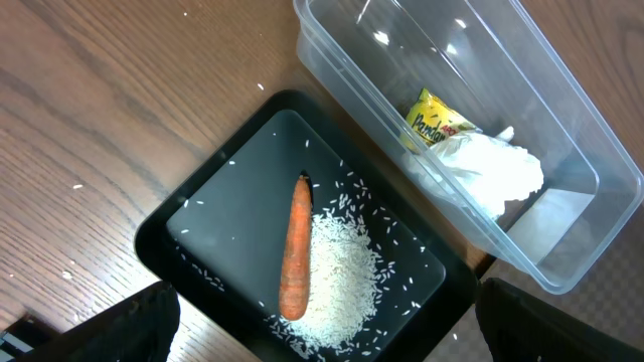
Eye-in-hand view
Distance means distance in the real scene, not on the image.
| spatial distance point column 569, row 221 to point column 284, row 85 | 30 centimetres |
| spatial distance point column 376, row 105 to point column 336, row 344 | 24 centimetres |
| spatial distance point column 446, row 258 to point column 465, row 98 | 17 centimetres |
| greater camera distance (point column 465, row 98, point column 120, row 290) | point column 465, row 98 |
| point column 376, row 105 vs point column 569, row 221 nearer | point column 376, row 105 |
| point column 446, row 258 depth | 35 centimetres |
| point column 336, row 344 depth value | 33 centimetres |
| point column 284, row 85 depth estimate | 30 centimetres |
